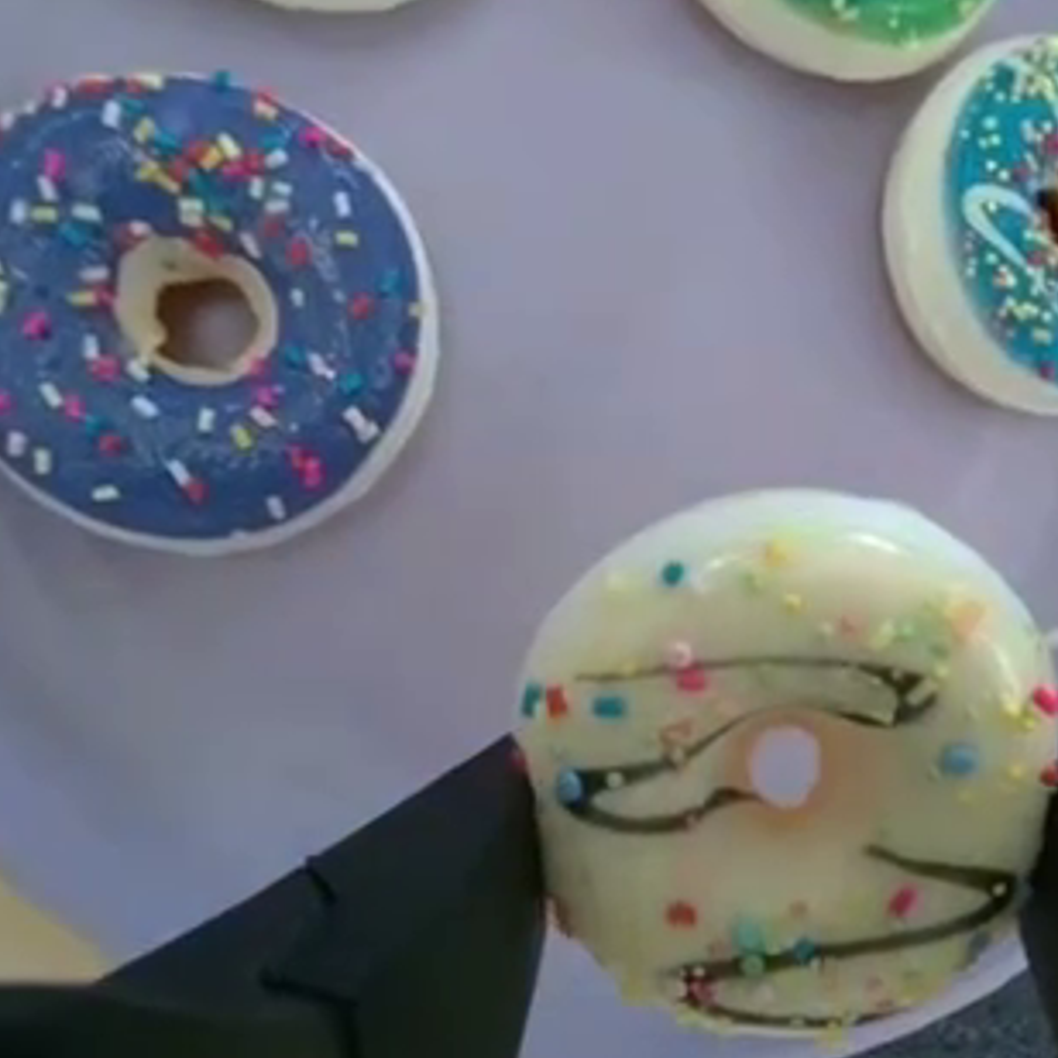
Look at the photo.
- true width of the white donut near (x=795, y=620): 44 mm
